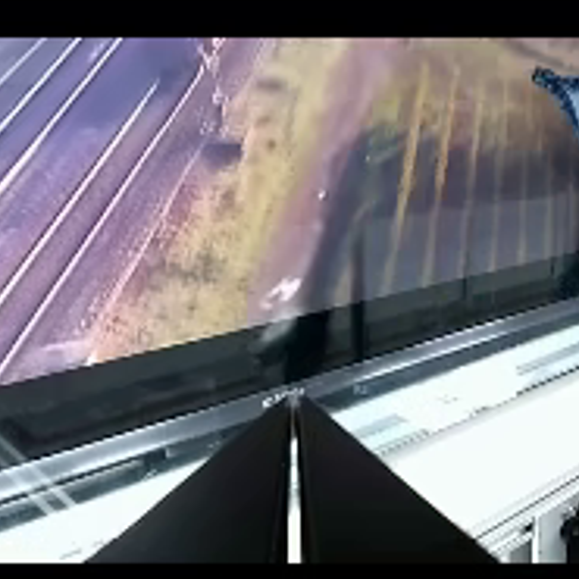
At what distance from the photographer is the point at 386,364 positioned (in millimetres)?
440

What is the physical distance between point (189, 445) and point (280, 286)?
9.1 cm

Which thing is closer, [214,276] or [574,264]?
[214,276]

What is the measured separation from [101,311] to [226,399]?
3.23 inches

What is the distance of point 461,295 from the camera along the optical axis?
47.8cm

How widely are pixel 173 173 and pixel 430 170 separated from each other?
175mm

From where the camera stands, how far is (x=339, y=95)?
392 millimetres

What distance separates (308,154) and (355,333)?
10.3cm

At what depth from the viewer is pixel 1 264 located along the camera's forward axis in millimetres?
290

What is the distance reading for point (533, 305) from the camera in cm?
53.3

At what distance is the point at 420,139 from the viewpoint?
1.431 feet

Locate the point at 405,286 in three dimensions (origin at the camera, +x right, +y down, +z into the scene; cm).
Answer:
(6.8, -0.2, 44.2)

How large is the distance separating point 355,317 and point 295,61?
0.140 meters

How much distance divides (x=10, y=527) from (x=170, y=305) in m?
0.115

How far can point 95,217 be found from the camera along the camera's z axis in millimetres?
313

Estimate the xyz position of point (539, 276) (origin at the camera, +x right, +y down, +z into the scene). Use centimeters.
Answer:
(17.6, -0.9, 53.3)

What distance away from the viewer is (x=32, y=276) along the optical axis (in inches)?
11.73

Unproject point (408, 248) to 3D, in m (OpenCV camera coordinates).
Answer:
(0.069, -0.024, 0.440)

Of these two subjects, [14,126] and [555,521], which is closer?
[14,126]

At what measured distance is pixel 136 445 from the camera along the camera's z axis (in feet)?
1.105

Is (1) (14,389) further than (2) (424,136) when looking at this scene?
No
